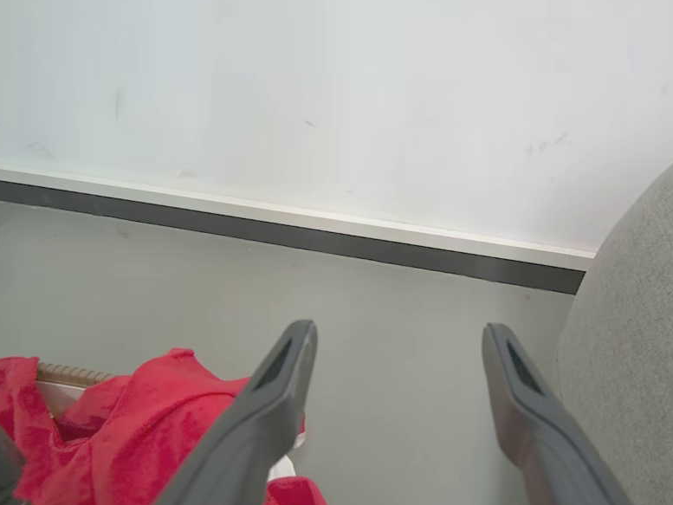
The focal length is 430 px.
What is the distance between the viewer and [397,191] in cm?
57.2

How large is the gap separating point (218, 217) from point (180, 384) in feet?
1.448

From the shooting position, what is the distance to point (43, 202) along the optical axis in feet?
2.641

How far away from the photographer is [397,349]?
0.507 m

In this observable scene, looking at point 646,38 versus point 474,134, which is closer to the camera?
point 646,38

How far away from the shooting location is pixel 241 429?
76mm

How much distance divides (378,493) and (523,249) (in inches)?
14.09

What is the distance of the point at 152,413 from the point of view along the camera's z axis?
272 millimetres

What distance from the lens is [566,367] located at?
11.80 inches

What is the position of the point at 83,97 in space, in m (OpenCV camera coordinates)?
(-0.347, -0.212, 0.660)

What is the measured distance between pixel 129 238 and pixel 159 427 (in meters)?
0.519

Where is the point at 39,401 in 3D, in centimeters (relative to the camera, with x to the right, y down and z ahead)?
(-20.4, 10.3, 30.6)

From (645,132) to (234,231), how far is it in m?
0.575

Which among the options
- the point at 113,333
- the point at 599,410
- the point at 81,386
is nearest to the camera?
the point at 599,410

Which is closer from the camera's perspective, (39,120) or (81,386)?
(81,386)

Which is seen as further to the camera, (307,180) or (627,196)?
(307,180)

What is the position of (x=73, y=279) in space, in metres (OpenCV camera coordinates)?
(-0.373, 0.041, 0.655)

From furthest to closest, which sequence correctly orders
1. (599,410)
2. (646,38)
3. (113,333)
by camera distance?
(113,333) > (646,38) > (599,410)

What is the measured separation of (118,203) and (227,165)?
230 mm

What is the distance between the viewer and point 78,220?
777 millimetres

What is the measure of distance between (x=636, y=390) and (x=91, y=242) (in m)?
0.762

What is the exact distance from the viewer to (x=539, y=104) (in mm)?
452

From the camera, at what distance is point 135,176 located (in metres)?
0.711
